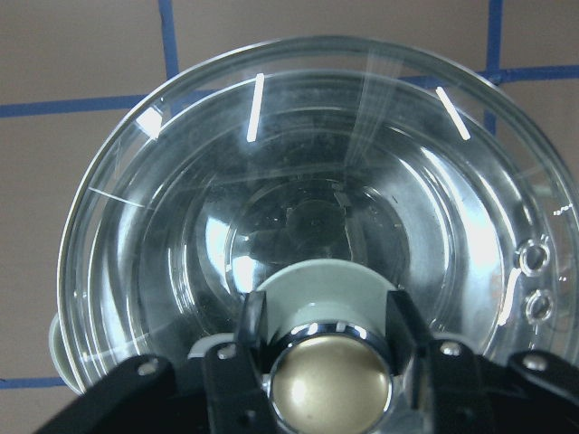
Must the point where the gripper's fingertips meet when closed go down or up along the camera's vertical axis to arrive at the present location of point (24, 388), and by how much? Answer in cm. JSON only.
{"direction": "down", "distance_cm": 11.9}

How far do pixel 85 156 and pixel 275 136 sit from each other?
7.70 inches

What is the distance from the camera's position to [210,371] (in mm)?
103

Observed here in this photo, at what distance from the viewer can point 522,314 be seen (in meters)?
0.216

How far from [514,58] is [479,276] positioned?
187 millimetres

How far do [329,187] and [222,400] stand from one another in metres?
0.170

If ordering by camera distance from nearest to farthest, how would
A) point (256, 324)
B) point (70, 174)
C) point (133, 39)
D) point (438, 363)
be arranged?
point (438, 363), point (256, 324), point (133, 39), point (70, 174)

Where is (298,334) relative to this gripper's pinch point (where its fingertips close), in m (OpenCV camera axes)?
(-0.011, 0.000, -0.021)

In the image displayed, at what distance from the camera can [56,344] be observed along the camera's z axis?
0.241m

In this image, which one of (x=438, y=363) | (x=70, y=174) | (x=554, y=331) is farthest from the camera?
(x=70, y=174)

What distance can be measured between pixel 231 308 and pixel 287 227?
2.66 inches

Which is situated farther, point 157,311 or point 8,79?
point 8,79

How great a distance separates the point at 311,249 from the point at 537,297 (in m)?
0.123

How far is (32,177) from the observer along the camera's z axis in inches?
13.66

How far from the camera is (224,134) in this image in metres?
0.222

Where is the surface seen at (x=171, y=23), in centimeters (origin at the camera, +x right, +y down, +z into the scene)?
(-9.5, -14.6, 32.0)

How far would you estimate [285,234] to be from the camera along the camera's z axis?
0.256 m

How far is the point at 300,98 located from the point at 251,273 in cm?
11.3

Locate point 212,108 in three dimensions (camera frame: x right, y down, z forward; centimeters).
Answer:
(-4.2, -5.3, 21.1)

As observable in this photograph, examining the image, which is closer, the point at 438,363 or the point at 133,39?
the point at 438,363

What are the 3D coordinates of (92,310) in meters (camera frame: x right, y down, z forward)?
(-0.102, 0.048, 0.211)

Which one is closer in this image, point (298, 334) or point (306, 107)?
point (298, 334)

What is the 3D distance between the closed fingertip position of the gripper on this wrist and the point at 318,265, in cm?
2.1

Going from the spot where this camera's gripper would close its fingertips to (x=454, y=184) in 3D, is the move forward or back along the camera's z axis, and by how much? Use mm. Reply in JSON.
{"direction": "forward", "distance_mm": 62}

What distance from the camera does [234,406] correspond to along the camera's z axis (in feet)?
0.286

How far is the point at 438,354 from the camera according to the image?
0.355ft

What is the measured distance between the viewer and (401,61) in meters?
0.200
